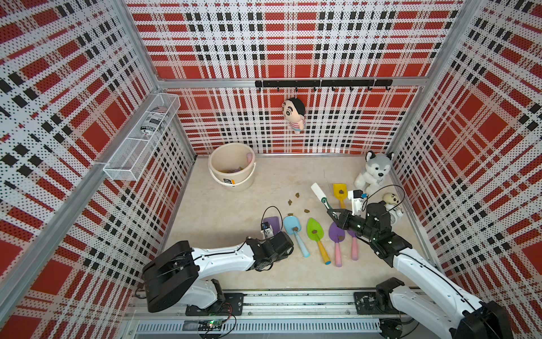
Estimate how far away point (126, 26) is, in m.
0.735
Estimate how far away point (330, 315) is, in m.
0.733
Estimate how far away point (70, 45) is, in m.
0.558
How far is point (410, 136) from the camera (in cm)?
107.6
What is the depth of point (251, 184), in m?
1.089
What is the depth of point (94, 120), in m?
0.623
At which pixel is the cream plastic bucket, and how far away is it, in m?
(227, 161), 1.004 m
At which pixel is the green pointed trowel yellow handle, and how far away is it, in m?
(314, 228), 0.938 m
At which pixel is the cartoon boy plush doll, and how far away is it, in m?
(293, 109), 0.920 m
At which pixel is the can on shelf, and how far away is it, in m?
(151, 123), 0.780 m
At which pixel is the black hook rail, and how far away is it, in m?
(295, 83), 0.902 m
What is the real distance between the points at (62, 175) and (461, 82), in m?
1.307
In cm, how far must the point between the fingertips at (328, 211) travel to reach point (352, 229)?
12.2
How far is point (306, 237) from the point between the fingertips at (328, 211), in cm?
19.7
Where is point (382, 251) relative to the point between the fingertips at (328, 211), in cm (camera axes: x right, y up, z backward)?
10.7, -7.5, 21.0
